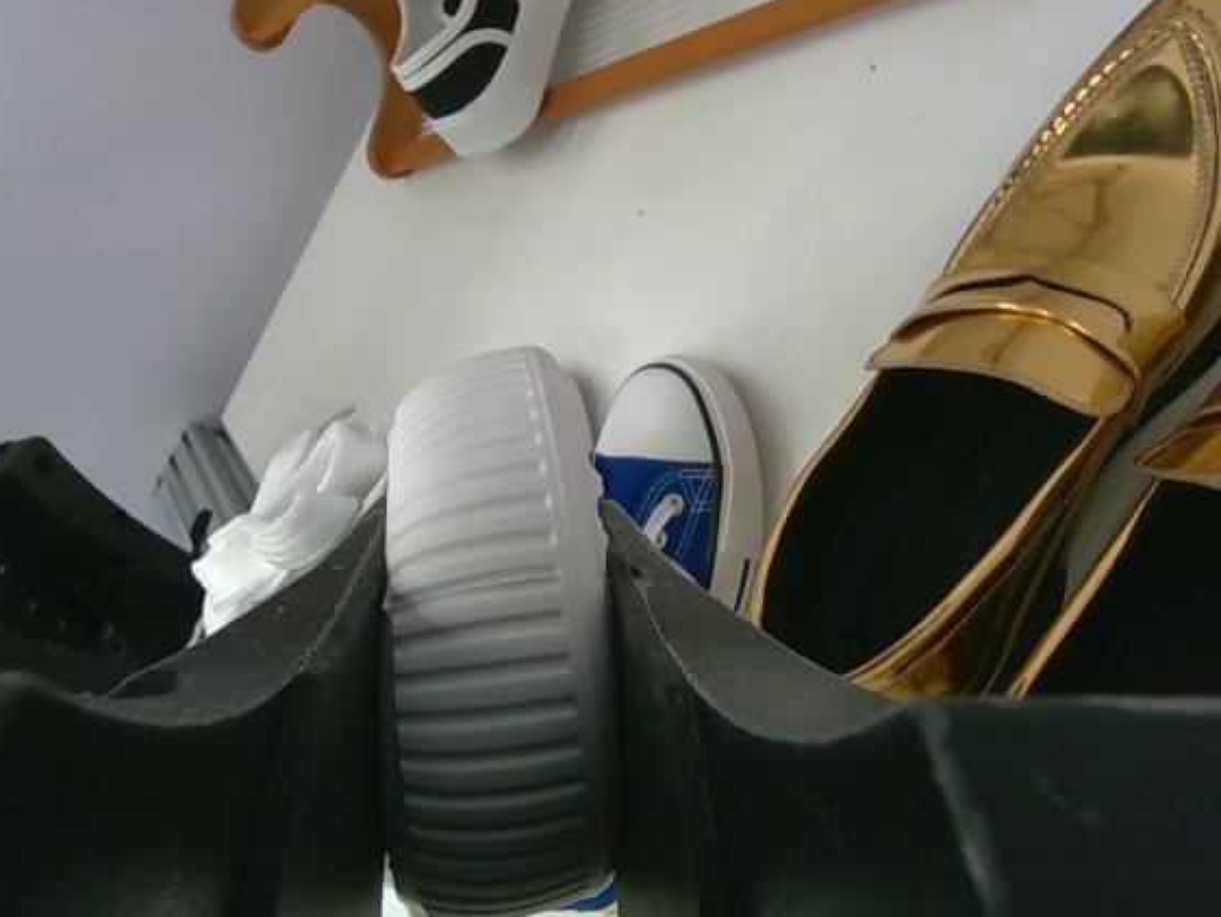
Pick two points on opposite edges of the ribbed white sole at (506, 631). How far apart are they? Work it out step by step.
Physical size ~ 2.7 cm
Edges: (387, 634), (608, 629)
Size in pixels = sqrt((608 - 387)**2 + (634 - 629)**2) = 221 px
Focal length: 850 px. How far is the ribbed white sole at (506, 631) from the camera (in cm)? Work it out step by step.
Distance from the camera = focal length * physical size / size in pixels = 850 * 2.7 / 221 = 10.4 cm
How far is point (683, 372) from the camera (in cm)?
39.8
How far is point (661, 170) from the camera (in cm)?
50.0
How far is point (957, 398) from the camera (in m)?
0.28
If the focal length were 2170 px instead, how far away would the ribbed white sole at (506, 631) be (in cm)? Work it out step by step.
Distance from the camera = focal length * physical size / size in pixels = 2170 * 2.7 / 221 = 26.5 cm
